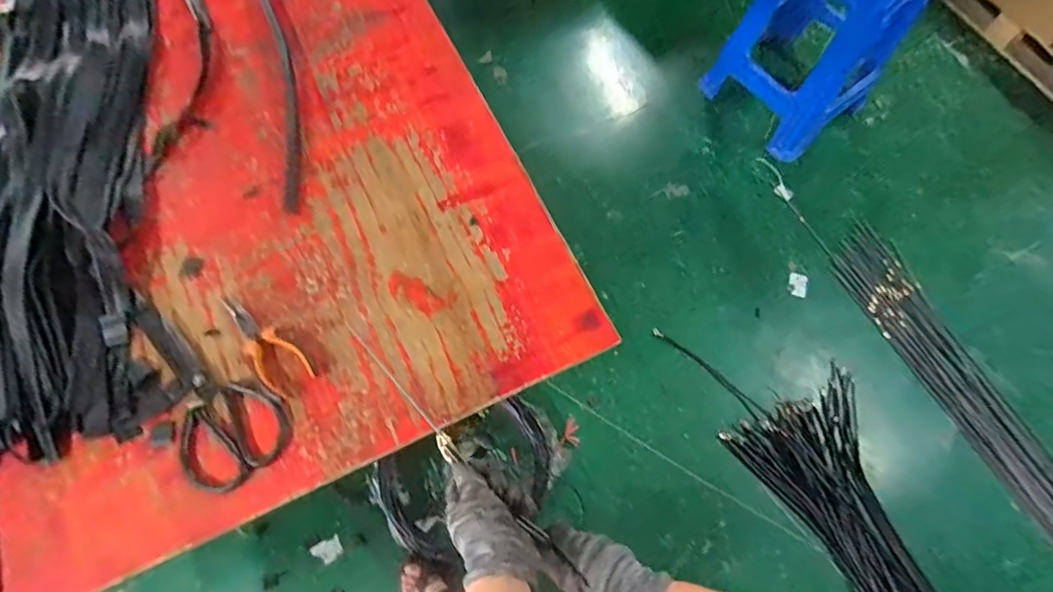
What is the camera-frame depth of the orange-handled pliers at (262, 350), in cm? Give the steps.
Edges: (222, 304), (292, 390)
True size across the view ~ 13.1 cm
Size in the image = sqrt((292 - 222)**2 + (390 - 304)**2) = 111 px
Focal length ~ 540 px
Distance from the camera = focal length * true size / size in the image = 540 * 13.1 / 111 = 63.7 cm
